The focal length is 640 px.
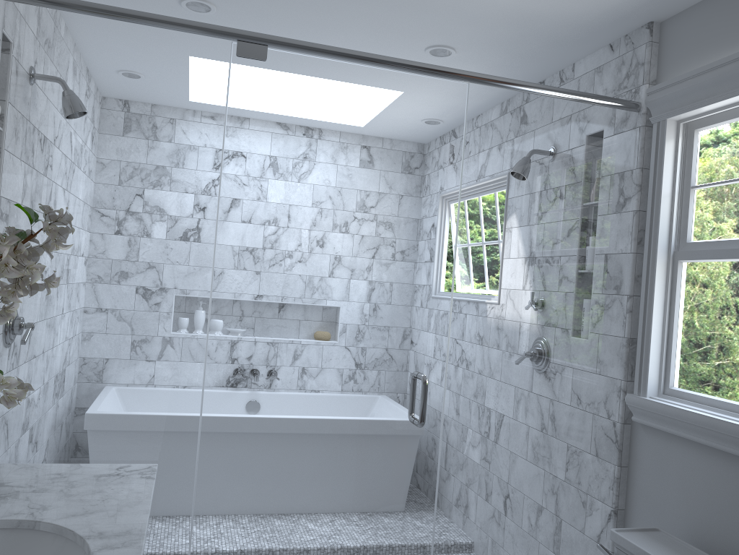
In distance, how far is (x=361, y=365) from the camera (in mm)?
6218

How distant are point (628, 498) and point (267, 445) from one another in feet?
10.4

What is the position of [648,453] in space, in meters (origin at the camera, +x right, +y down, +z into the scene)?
(1.01, 0.64, 2.33)

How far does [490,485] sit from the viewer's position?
5.05m

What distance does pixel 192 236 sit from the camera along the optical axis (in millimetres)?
6418

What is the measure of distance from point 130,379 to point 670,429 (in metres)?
4.82

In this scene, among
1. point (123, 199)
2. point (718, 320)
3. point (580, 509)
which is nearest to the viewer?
point (580, 509)

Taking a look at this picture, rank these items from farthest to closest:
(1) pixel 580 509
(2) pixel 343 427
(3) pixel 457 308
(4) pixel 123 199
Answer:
1. (4) pixel 123 199
2. (3) pixel 457 308
3. (2) pixel 343 427
4. (1) pixel 580 509

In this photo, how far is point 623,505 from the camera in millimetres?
2422

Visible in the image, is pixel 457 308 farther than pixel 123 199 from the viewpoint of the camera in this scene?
No

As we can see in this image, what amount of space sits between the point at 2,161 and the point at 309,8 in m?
3.54

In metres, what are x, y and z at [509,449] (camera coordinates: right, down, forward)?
(1.10, 1.36, 5.06)

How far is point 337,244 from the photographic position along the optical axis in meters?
6.69

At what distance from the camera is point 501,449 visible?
5101 millimetres

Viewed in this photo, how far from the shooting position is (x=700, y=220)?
13614 mm

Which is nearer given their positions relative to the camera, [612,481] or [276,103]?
[612,481]

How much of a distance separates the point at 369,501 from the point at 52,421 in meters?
2.58

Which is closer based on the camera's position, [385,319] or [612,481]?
[612,481]

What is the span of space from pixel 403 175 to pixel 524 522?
13.0 feet

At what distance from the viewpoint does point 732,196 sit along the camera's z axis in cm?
1331

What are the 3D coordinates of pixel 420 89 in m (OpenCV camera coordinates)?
(0.53, -1.96, 6.69)

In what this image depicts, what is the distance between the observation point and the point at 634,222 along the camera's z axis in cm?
244

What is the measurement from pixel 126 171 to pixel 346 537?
4274 mm
